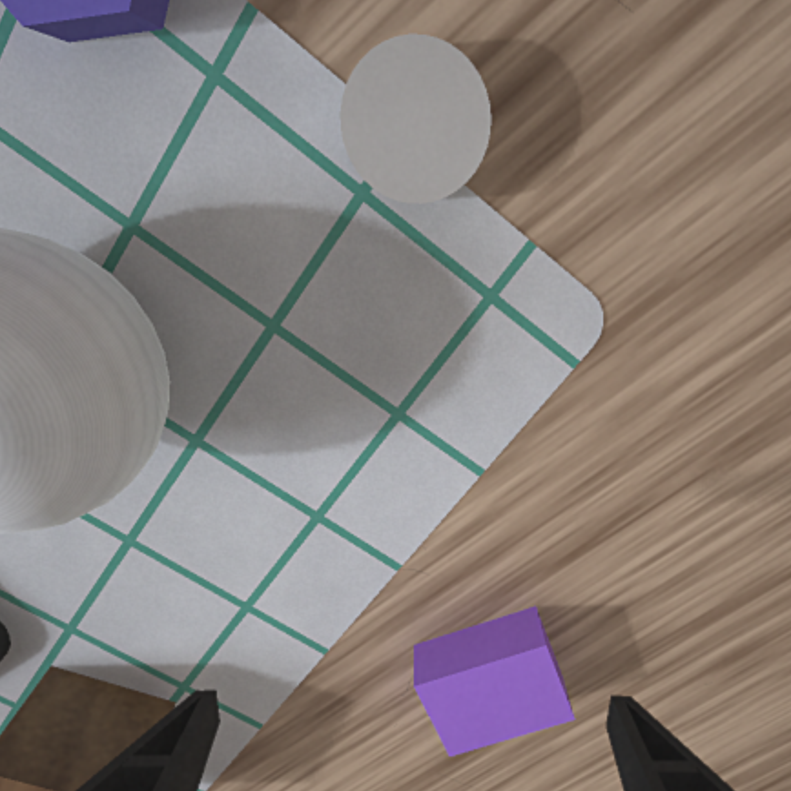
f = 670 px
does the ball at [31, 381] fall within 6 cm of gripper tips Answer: no
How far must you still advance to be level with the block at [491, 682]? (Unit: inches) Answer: 2.2 in
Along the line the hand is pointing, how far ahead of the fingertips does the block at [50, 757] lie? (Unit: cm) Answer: 4.4 cm
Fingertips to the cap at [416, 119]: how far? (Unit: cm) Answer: 10.5 cm
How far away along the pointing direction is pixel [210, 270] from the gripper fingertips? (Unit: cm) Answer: 7.0 cm
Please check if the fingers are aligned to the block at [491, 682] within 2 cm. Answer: no
